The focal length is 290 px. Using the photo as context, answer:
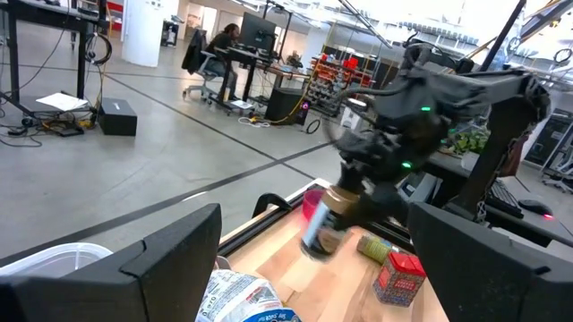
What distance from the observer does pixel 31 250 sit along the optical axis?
1.356m

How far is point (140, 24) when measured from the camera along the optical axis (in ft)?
15.528

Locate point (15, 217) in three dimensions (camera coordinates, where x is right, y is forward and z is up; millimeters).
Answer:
(-1435, 1508, -284)

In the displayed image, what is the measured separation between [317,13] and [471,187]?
16.425 ft

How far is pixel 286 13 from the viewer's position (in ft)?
16.045

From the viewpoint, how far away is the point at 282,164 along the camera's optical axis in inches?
126.89

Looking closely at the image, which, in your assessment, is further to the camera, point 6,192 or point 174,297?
point 6,192

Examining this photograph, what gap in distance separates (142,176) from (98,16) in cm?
136.8

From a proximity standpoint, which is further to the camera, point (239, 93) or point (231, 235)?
point (239, 93)

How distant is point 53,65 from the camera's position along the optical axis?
3.643 meters

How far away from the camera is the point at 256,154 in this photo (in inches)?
129.01

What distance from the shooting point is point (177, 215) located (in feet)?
6.258

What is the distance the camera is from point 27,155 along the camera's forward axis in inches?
79.72

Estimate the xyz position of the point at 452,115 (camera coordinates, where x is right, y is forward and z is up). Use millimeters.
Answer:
(214, 376, 63)

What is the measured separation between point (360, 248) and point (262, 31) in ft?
13.143

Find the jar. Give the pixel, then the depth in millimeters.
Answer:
(320,223), 436 millimeters

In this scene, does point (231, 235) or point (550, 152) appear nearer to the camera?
point (231, 235)

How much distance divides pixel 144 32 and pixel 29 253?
4514 mm
